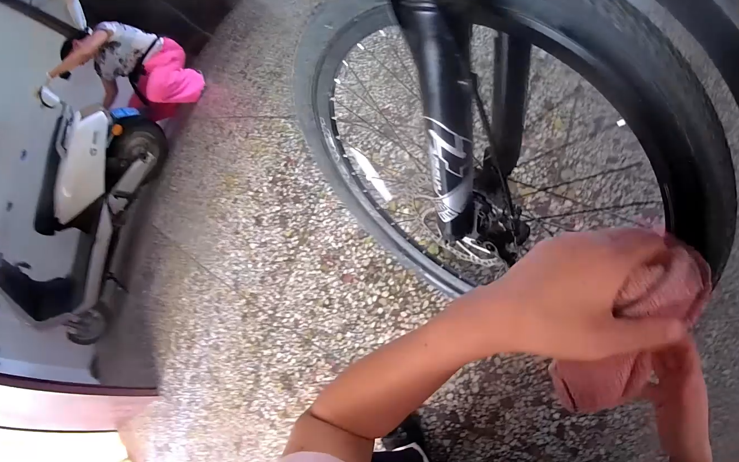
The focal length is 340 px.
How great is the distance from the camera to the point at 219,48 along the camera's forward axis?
1.80m

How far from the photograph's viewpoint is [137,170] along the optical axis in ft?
5.16

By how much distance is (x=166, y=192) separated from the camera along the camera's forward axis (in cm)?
153.3

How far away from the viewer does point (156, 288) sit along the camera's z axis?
1385 millimetres

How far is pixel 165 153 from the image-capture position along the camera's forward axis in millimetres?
1622

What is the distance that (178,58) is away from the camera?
150.0 centimetres

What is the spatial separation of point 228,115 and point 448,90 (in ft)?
4.82

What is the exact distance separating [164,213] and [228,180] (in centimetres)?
55.9

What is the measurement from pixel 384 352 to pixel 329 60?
32.4 centimetres

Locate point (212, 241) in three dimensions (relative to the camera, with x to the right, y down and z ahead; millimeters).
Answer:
(-593, 29, 1192)

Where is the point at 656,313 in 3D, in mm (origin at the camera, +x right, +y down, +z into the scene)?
(163, 44, 140)

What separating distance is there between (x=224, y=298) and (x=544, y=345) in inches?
43.45

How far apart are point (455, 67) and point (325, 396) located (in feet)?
0.90

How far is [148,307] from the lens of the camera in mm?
1341

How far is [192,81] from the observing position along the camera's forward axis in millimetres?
1637

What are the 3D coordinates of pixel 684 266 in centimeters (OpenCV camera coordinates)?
(17.8, 1.6, 13.2)

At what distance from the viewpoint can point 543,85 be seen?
70.4 centimetres
